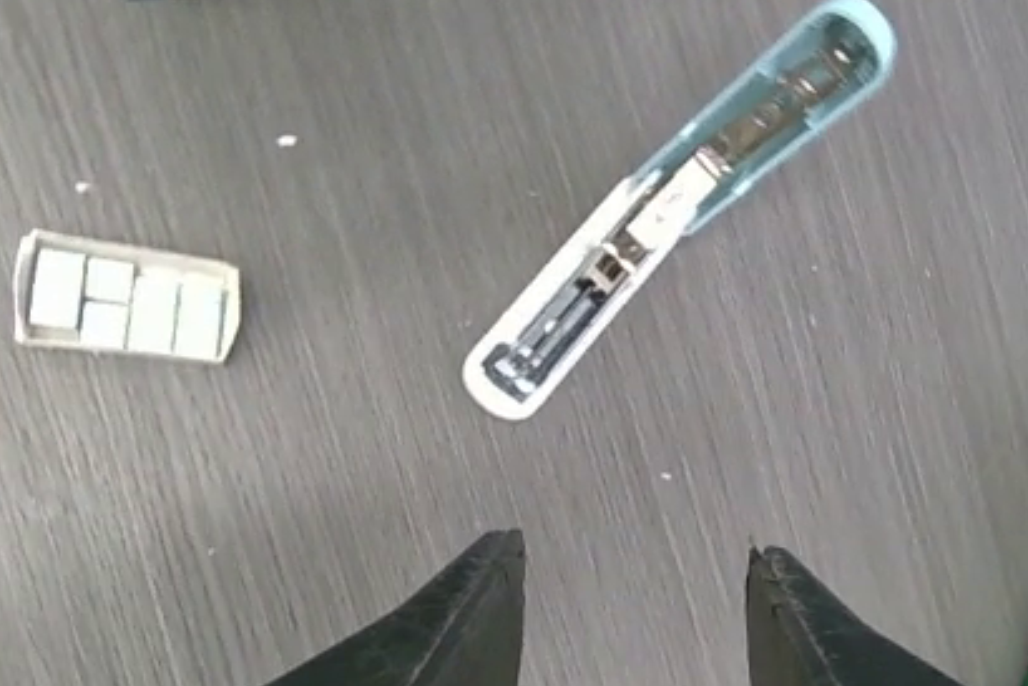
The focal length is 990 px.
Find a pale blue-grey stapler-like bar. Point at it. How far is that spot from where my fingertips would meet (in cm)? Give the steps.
Where the fingertips would meet: pixel (631, 562), depth ≈ 14.9 cm
Pale blue-grey stapler-like bar: pixel (828, 61), depth ≈ 28.3 cm
Ahead = object depth - fingertip depth = 28.3 - 14.9 = 13.4 cm
Right of the fingertips ≈ 5.4 cm
Down from the fingertips ≈ -12.8 cm
Straight-line distance = sqrt(ahead^2 + right^2 + down^2) = sqrt(13.4^2 + 5.4^2 + (-12.8)^2) = 19.3 cm
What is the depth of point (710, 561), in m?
0.37
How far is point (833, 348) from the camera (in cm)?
40.1
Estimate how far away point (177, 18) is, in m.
0.31
